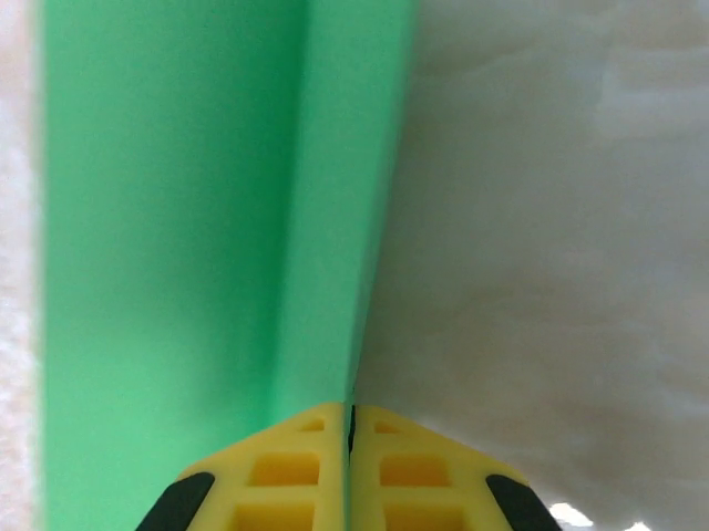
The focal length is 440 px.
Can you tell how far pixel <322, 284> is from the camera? It's about 123 mm away.
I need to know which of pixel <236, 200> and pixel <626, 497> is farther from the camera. Pixel <236, 200> is further away.
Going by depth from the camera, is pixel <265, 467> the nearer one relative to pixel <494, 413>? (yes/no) Yes.
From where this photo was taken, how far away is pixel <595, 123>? Around 81 mm.
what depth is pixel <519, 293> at Approximately 91 mm.
